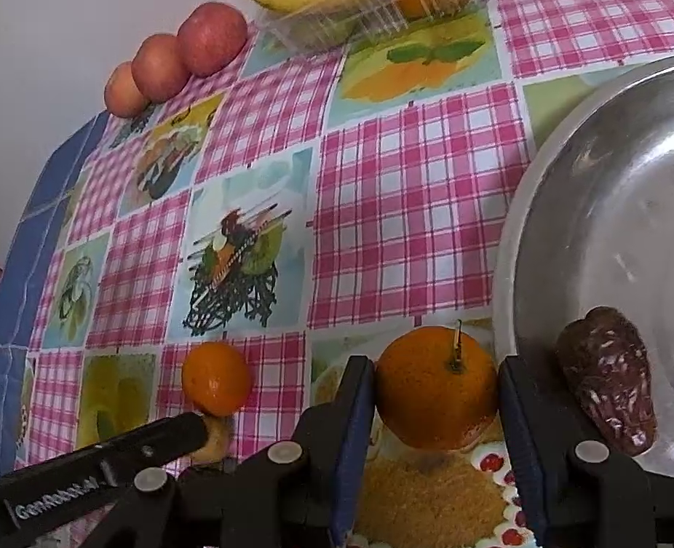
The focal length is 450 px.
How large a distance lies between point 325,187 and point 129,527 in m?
0.223

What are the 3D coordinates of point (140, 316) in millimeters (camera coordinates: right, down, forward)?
(-154, 33, 321)

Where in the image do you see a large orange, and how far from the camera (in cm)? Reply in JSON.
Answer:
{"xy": [435, 386], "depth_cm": 10.6}

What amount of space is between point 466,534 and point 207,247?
24.0cm

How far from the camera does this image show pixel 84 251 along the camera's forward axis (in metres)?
0.427

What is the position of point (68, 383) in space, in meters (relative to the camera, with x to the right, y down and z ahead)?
(-0.255, 0.101, 0.353)

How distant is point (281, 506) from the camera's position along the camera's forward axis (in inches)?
2.71

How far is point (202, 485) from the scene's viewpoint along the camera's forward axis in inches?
3.06

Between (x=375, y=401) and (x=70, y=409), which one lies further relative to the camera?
(x=70, y=409)

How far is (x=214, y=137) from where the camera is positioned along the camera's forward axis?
35.9 cm

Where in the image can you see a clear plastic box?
(376, 1)

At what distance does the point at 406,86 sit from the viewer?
260 millimetres

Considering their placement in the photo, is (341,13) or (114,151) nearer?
(341,13)

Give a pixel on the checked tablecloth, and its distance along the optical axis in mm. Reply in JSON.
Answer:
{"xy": [420, 206], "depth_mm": 223}

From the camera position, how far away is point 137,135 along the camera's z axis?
1.562 feet

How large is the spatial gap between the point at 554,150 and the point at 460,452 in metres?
0.130

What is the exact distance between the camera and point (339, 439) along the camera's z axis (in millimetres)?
83

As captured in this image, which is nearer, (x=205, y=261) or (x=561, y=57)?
(x=561, y=57)

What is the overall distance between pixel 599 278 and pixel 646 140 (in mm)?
70

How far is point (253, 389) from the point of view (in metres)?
0.236
